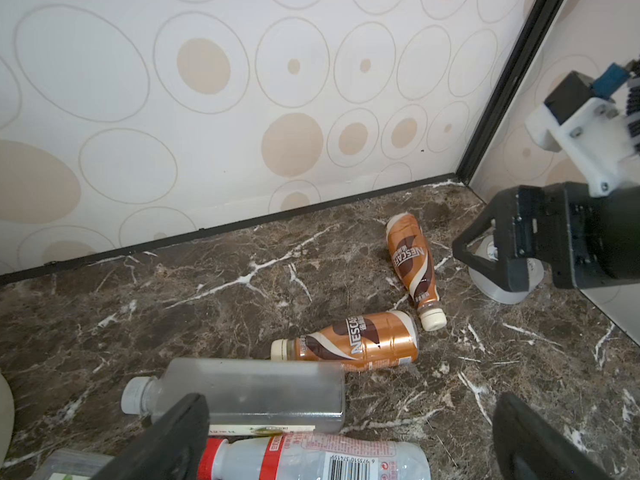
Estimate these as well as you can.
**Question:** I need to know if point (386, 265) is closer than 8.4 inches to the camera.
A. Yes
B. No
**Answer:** B

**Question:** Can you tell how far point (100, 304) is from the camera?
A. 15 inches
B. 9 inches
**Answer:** A

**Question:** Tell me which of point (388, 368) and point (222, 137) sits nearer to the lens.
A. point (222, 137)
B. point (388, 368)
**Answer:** B

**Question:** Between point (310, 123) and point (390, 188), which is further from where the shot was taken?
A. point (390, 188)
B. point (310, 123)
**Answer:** A

